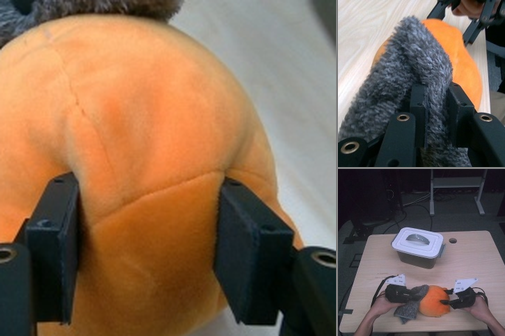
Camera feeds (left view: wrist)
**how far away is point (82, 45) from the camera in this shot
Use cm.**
Close to 9.1 cm.

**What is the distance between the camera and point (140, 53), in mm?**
That's 91 mm.

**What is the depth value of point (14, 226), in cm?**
Approximately 9.0 cm.

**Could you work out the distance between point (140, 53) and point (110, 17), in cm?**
3.8 cm

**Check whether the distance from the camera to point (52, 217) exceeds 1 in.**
yes

